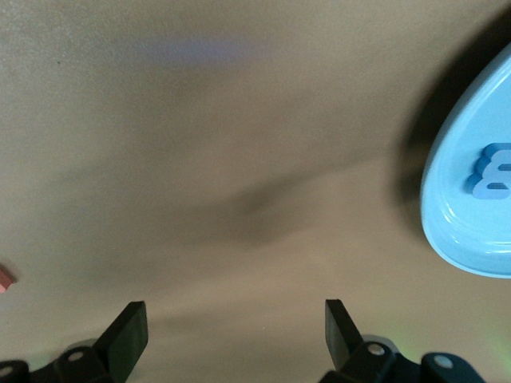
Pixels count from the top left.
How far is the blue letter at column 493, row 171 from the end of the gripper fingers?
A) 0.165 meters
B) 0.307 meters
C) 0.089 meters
A)
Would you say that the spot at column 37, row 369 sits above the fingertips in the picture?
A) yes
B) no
B)
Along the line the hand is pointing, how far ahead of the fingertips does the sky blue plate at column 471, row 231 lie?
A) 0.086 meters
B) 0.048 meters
B)
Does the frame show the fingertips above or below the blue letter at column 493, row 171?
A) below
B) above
A)
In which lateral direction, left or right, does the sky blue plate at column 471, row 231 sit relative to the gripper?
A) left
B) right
B)
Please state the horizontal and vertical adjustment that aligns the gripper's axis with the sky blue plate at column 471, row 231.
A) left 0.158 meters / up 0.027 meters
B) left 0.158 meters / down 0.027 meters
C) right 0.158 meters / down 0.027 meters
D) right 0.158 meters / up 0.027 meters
D)
